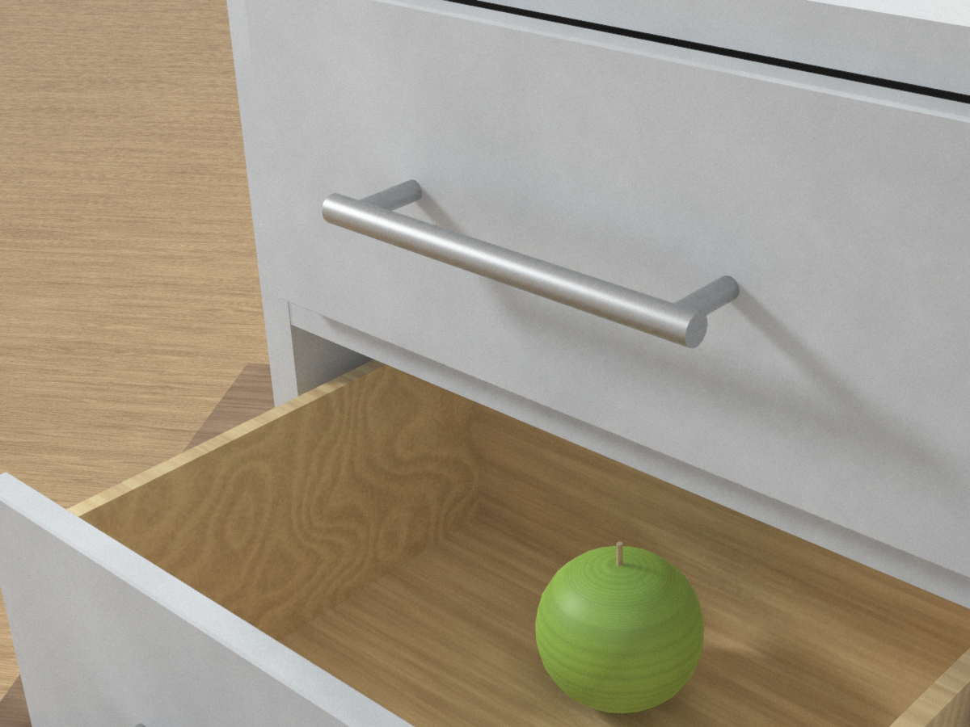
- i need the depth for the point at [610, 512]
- Approximately 69.9 centimetres.
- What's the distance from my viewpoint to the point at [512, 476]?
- Approximately 73.9 centimetres.
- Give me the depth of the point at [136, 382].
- Approximately 278.5 centimetres.
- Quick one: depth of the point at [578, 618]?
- Approximately 60.4 centimetres.
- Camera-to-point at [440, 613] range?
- Approximately 69.9 centimetres.
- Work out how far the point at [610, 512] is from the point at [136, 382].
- Approximately 219.8 centimetres.
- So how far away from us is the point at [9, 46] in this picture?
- Approximately 490.0 centimetres.
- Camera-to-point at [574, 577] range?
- Approximately 61.7 centimetres.
